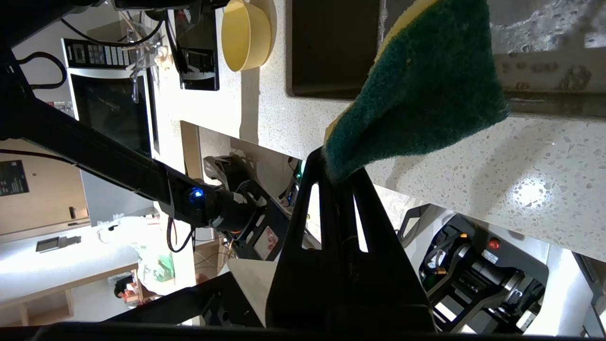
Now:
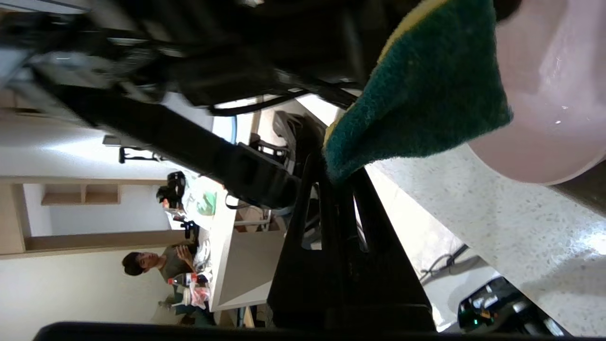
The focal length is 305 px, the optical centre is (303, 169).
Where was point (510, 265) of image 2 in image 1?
[375, 174]
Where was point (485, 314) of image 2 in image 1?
[442, 271]
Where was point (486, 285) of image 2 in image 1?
[433, 244]
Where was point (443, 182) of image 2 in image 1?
[321, 137]
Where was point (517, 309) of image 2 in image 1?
[461, 254]
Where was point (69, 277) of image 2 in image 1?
out of view
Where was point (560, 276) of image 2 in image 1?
[400, 162]
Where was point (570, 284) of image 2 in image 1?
[406, 164]
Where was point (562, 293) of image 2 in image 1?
[405, 174]
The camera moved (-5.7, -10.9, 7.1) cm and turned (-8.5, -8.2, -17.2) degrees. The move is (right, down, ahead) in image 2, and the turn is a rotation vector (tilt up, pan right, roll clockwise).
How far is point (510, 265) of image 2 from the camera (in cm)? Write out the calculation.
Match in image 1: (375, 174)
Lens distortion: small
Corrected for the turn = (375, 174) rotated by (8.5, 8.2, 17.2) degrees = (425, 157)
Disparity in y = 157 - 265 = -108 px
Pixels from centre = 157 - 169 = -12 px
Depth = (focal length · move down - pixels from centre · move ahead) / disparity = (305 · (-10.9) - (-12) · 7.1) / (-108) = (-3324.5 - (-85.2)) / (-108) = -3239.3 / (-108) = 30.0 cm
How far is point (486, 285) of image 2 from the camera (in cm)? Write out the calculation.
Match in image 1: (433, 244)
Lens distortion: small
Corrected for the turn = (433, 244) rotated by (8.5, 8.2, 17.2) degrees = (459, 244)
Disparity in y = 244 - 285 = -41 px
Pixels from centre = 244 - 169 = 75 px
Depth = (focal length · move down - pixels from centre · move ahead) / disparity = (305 · (-10.9) - 75 · 7.1) / (-41) = (-3324.5 - 532.5) / (-41) = -3857 / (-41) = 94.1 cm
